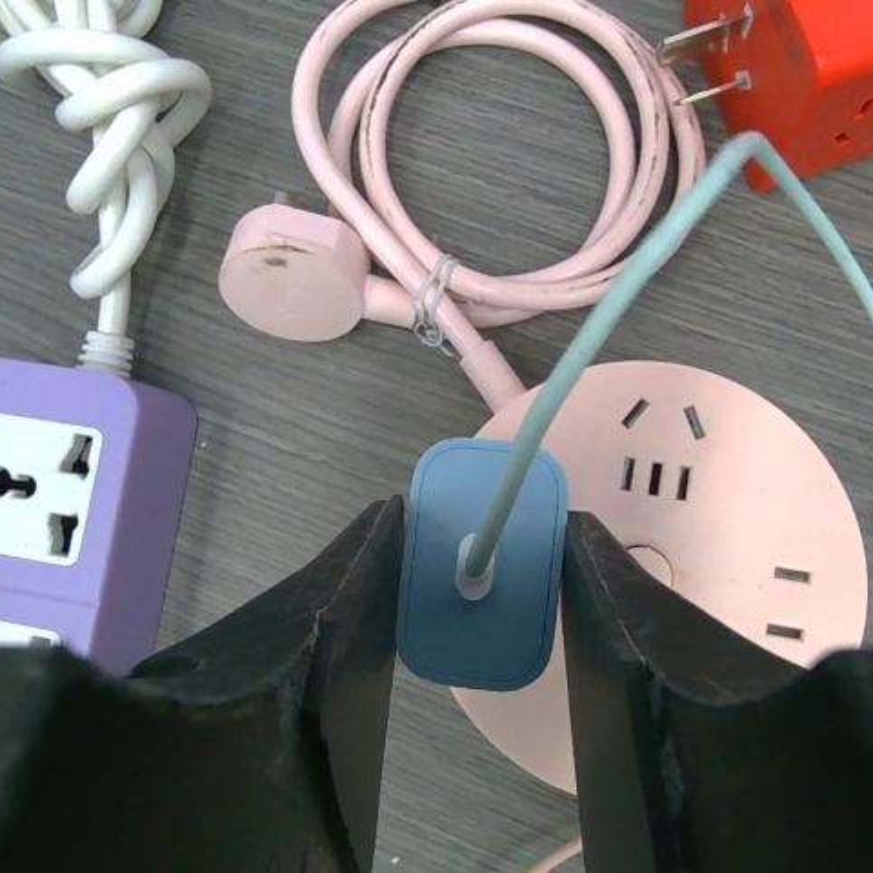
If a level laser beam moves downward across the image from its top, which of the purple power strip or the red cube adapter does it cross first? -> the red cube adapter
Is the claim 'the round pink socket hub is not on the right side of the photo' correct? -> no
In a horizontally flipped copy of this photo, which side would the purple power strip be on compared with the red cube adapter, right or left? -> right
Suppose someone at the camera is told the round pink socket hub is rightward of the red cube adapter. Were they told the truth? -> no
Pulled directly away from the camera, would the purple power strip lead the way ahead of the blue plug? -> yes
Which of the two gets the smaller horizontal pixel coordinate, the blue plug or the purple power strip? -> the purple power strip
